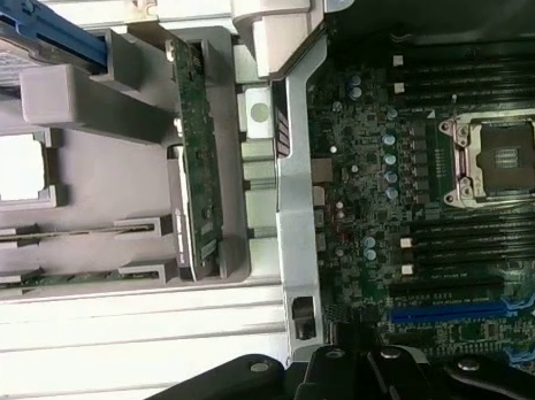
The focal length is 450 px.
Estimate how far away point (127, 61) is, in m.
0.343
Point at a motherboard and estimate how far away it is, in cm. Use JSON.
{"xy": [498, 183], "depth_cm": 35.2}
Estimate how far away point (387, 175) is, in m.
0.351
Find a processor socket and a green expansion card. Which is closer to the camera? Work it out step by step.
Processor socket: at (509, 148), depth ≈ 35.2 cm
Green expansion card: at (199, 222), depth ≈ 30.3 cm
Depths: 30.3 < 35.2
Closer: green expansion card
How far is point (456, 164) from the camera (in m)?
0.351
